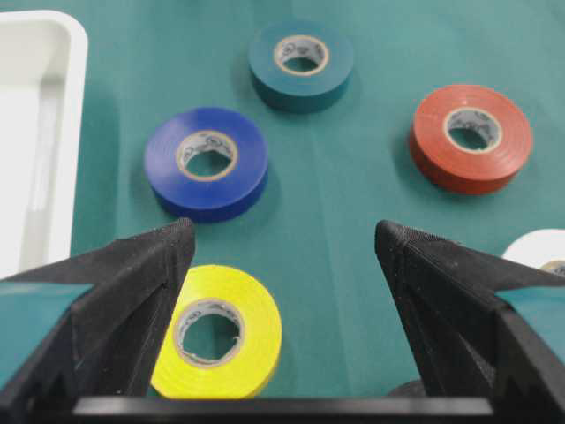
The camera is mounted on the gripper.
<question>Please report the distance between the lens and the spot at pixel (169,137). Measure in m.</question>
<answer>about 0.347 m</answer>
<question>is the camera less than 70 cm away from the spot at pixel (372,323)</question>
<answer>yes</answer>
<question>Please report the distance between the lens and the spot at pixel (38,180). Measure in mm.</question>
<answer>about 348 mm</answer>
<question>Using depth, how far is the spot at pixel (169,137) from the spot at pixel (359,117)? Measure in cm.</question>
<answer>about 12.8 cm</answer>
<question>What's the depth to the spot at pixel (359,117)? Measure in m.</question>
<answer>about 0.379 m</answer>
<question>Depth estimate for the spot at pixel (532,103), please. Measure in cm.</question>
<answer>about 38.7 cm</answer>
